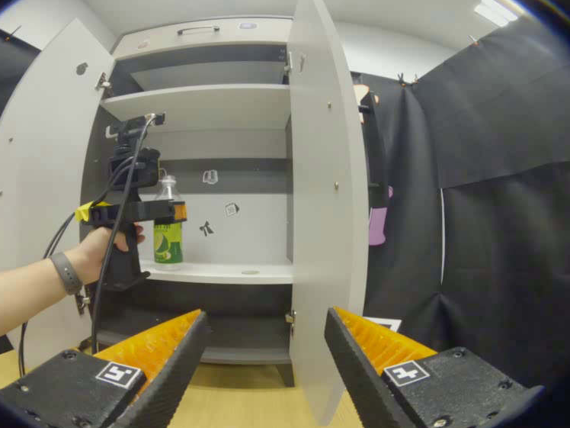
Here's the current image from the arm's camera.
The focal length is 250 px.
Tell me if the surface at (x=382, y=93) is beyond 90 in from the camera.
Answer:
no
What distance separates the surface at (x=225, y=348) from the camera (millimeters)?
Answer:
494 mm
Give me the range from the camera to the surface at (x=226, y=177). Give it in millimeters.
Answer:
714 mm
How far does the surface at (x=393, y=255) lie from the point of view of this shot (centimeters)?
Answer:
98.8 cm
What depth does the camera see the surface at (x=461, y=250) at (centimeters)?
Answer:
84.8 cm
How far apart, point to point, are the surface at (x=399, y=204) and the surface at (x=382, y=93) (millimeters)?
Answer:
674 mm
